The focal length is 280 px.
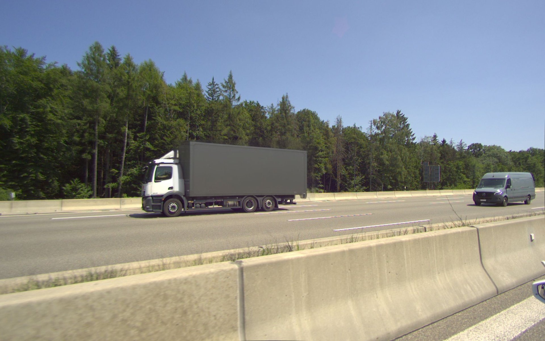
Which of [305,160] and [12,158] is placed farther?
[12,158]

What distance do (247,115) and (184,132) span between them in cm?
1712

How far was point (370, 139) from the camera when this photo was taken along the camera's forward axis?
70043 mm

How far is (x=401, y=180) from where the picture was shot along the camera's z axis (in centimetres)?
7642

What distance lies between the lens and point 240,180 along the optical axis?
56.2 ft

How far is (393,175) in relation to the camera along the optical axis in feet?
229

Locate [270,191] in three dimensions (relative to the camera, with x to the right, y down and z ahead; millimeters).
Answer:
(-312, 1244, 19080)

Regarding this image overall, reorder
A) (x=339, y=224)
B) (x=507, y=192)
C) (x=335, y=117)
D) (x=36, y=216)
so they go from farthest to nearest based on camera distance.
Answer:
(x=335, y=117) > (x=507, y=192) > (x=36, y=216) > (x=339, y=224)

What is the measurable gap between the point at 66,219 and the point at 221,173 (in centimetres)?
781

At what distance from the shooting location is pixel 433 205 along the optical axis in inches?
789

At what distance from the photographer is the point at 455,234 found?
3.56m

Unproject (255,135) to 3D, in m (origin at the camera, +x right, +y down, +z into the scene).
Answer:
(-4.03, -7.39, 58.56)

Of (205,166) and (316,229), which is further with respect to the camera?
(205,166)

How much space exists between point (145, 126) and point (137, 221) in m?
43.0

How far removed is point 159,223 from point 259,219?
425 centimetres

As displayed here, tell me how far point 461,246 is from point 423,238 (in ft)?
2.59

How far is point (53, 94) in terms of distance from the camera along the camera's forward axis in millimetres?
41031

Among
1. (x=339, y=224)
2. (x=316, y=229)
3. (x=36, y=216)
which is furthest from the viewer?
(x=36, y=216)

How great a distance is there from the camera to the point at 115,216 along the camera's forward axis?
1453 cm

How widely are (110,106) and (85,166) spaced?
474 inches

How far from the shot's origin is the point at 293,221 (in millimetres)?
11865

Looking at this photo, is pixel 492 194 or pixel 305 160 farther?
pixel 492 194

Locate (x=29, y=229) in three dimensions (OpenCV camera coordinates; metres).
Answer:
(-9.10, 2.03, 10.37)
